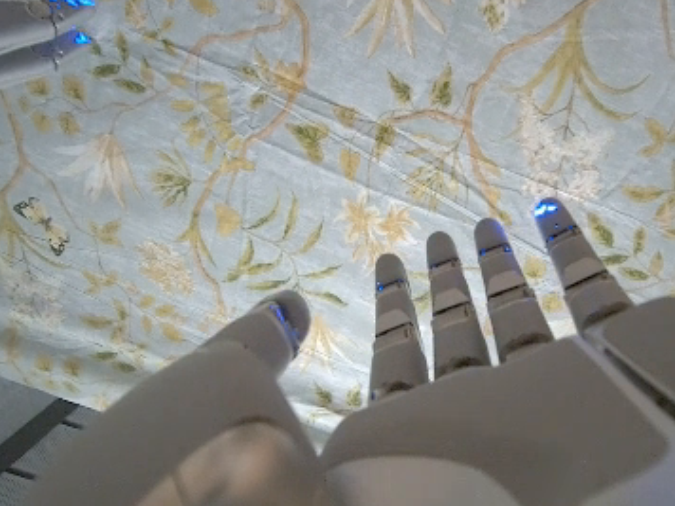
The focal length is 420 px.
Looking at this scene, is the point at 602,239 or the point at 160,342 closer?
the point at 602,239

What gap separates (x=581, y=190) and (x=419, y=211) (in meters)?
0.202

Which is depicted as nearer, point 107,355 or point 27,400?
point 107,355

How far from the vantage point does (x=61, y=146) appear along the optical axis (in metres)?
0.654

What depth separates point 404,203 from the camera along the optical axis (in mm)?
544

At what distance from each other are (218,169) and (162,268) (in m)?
0.173

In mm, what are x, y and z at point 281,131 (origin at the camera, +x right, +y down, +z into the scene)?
(-64, -140, 562)

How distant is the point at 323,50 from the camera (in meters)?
0.518

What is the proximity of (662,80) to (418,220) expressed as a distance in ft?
1.039

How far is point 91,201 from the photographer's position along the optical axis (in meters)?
0.669

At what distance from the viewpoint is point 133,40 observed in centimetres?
57.9

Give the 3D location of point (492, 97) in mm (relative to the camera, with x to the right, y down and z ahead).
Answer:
(184, -168, 480)

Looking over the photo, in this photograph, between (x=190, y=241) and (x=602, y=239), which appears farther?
(x=190, y=241)

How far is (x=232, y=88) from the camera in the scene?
0.562 metres

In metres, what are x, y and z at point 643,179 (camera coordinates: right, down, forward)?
(0.371, -0.083, 0.458)

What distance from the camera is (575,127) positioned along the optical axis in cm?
46.3

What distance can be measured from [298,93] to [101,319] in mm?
461

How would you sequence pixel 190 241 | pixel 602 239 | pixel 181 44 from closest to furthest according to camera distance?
pixel 602 239
pixel 181 44
pixel 190 241

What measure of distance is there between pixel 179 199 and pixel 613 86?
56.7 cm

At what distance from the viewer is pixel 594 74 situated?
443mm

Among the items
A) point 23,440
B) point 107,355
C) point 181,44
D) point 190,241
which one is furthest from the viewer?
point 23,440

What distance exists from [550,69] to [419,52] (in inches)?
5.93

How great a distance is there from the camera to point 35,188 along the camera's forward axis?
68.8cm
